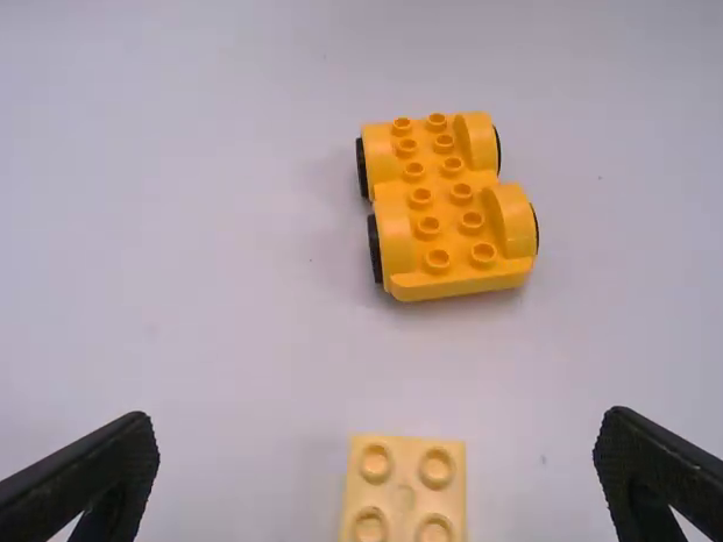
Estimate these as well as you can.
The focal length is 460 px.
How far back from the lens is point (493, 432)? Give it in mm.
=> 144mm.
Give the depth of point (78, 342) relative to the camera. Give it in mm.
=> 177mm.
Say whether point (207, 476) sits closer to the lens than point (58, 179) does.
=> Yep.
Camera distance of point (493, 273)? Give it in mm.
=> 159mm.
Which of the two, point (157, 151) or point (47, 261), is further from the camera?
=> Point (157, 151).
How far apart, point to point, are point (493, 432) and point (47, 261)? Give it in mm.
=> 200mm.
